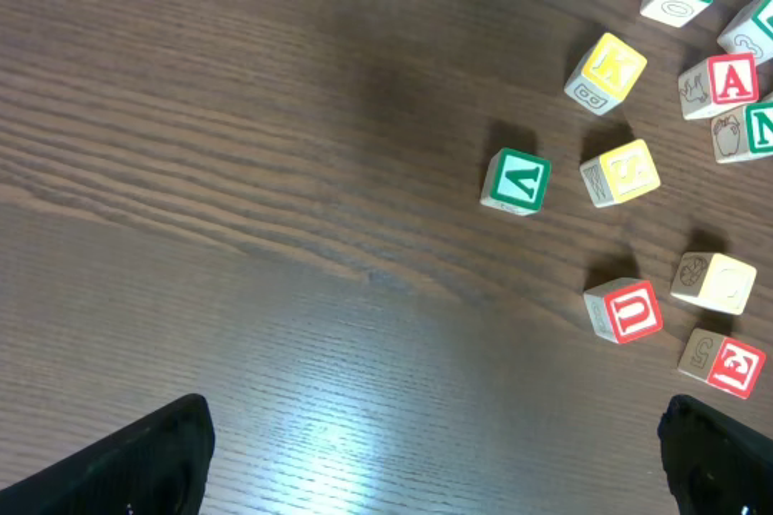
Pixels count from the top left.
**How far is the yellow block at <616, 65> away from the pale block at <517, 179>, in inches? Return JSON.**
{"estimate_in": 3.5}

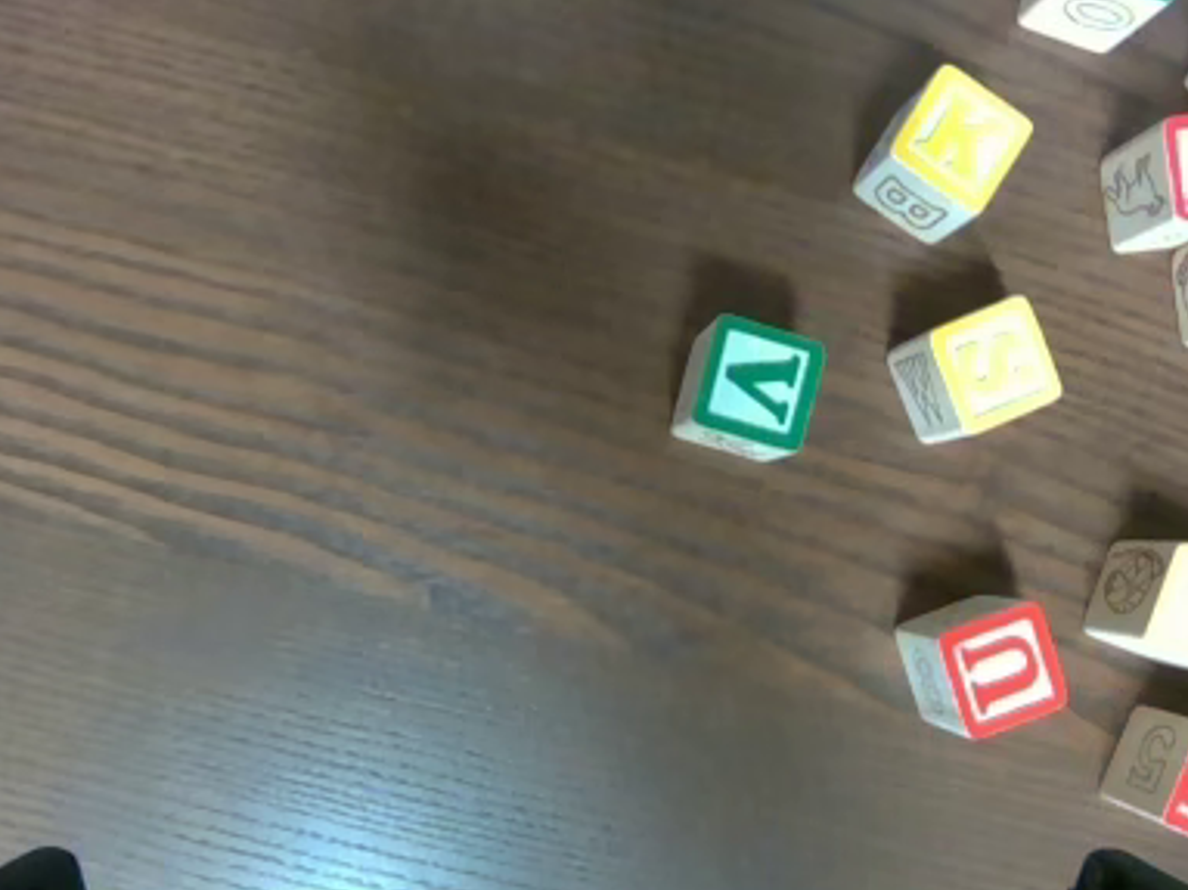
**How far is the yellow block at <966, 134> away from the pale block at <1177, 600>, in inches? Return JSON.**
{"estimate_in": 5.4}

